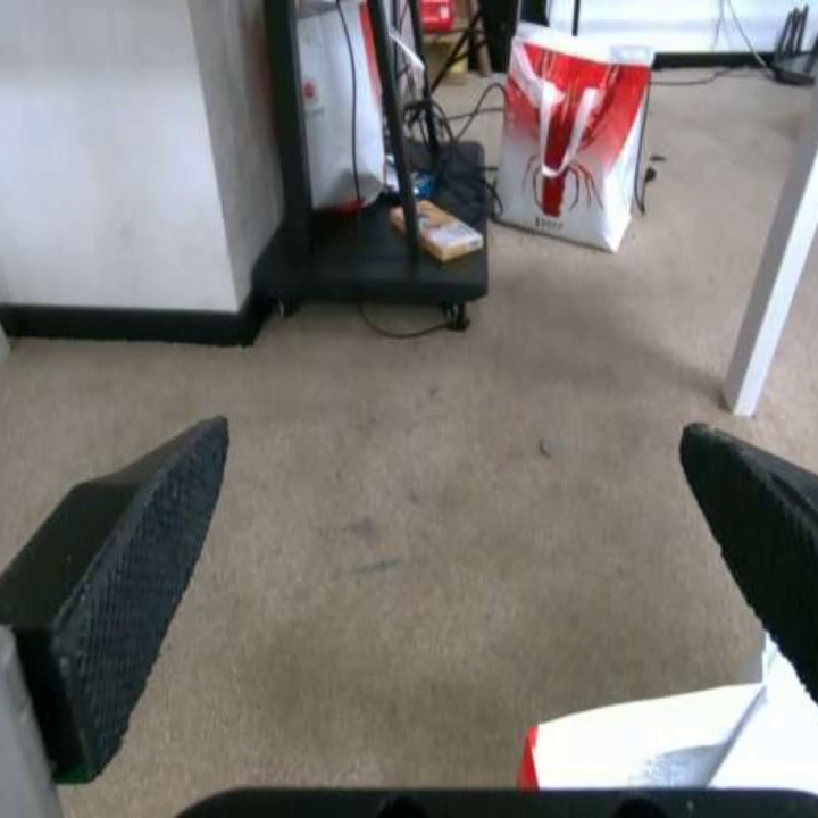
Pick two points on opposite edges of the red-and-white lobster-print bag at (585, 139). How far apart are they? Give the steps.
Actual span ≈ 27.8 cm
Edges: (504, 129), (639, 146)
Apparent span = sqrt((639 - 504)^2 + (146 - 129)^2) = 136 px
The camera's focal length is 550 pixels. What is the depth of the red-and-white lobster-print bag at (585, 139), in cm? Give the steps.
Depth = focal length * actual span / apparent span = 550 * 27.8 / 136 = 112.4 cm
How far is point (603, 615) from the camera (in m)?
0.583
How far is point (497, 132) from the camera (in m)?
1.730
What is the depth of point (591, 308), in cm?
102.4
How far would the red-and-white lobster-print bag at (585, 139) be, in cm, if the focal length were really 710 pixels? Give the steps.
Depth = focal length * actual span / apparent span = 710 * 27.8 / 136 = 145.1 cm
